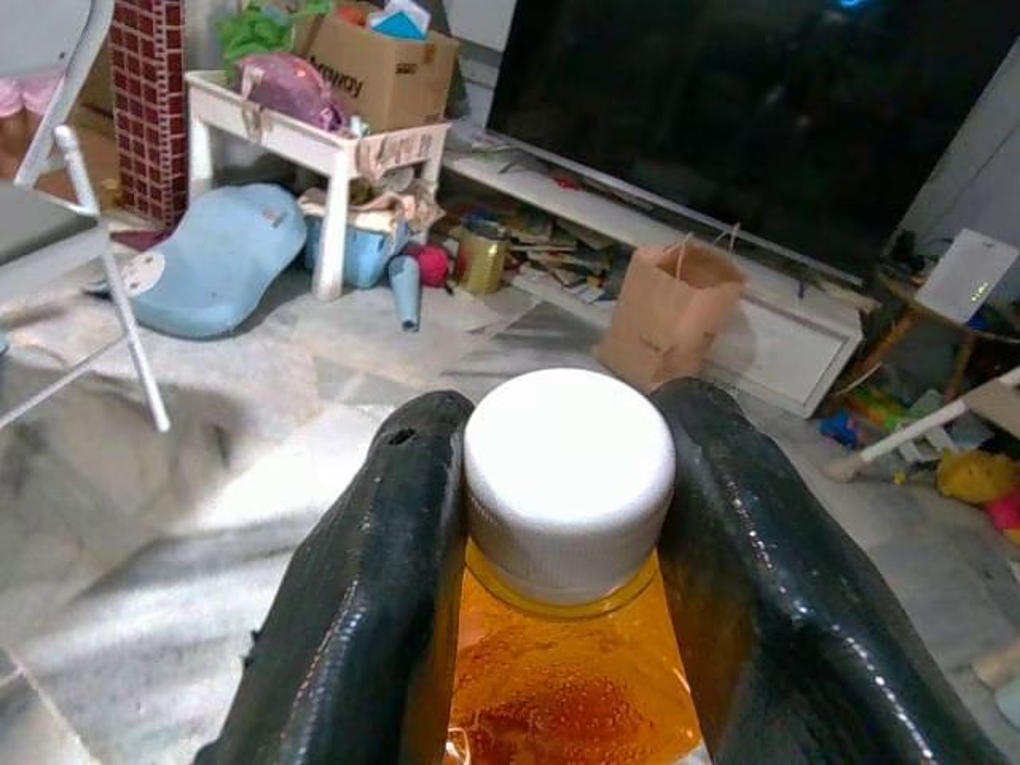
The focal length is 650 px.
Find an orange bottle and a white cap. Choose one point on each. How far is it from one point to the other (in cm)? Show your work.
Orange bottle: at (568, 678), depth: about 9.2 cm
White cap: at (568, 450), depth: about 7.7 cm
Gap across the image: about 3.4 cm
Depth gap = 9.2 - 7.7 = 1.5 cm
Straight-line distance = sqrt(gap across the image^2 + depth gap^2) = sqrt(3.4^2 + 1.5^2) = 3.7 cm
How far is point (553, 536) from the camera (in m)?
0.071
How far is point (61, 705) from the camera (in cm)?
76.6
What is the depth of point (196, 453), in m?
1.105
